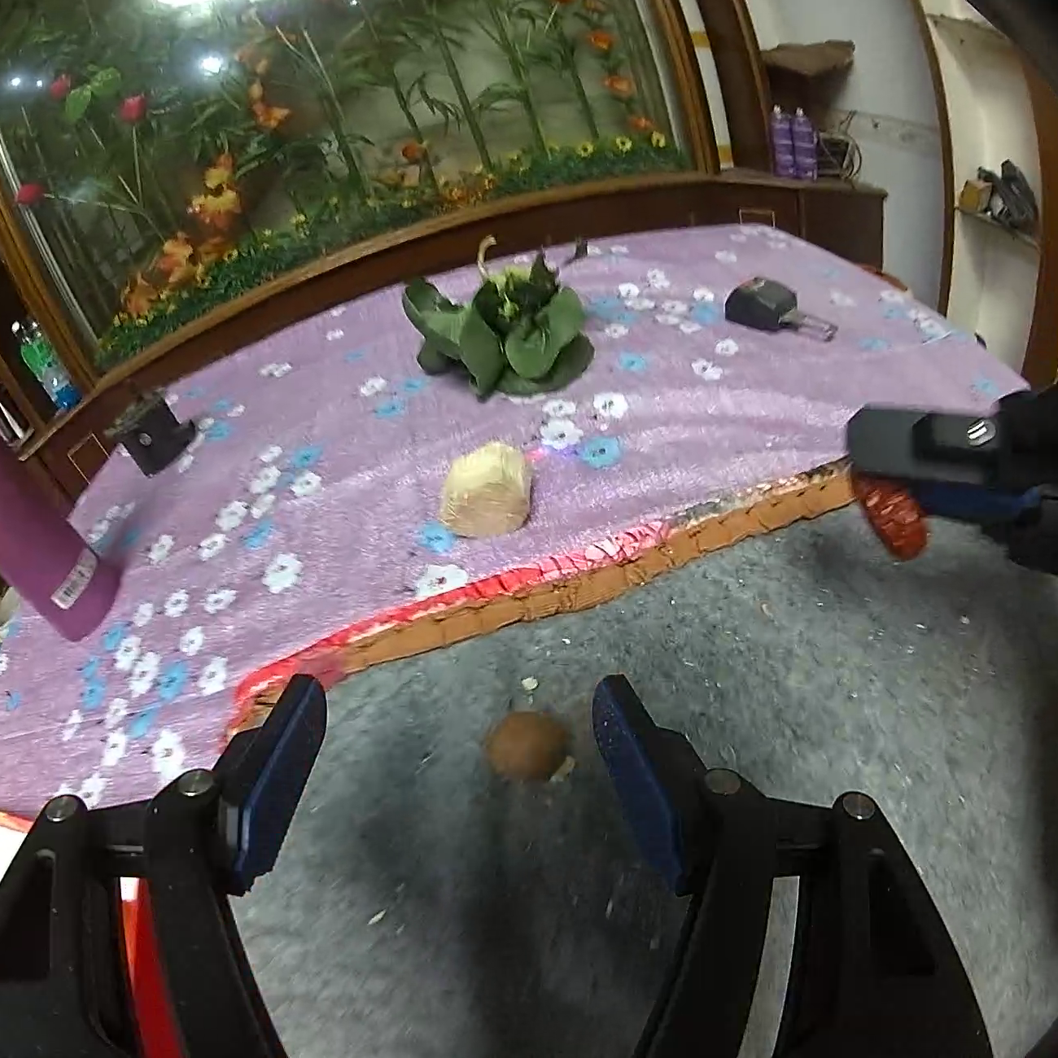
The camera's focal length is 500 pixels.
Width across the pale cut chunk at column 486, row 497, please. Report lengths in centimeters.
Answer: 4.0 centimeters
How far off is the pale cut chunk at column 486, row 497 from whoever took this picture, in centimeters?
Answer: 21.2 centimeters
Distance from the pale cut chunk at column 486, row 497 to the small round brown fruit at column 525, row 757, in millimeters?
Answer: 112 millimeters
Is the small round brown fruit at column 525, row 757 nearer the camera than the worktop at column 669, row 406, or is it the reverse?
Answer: the small round brown fruit
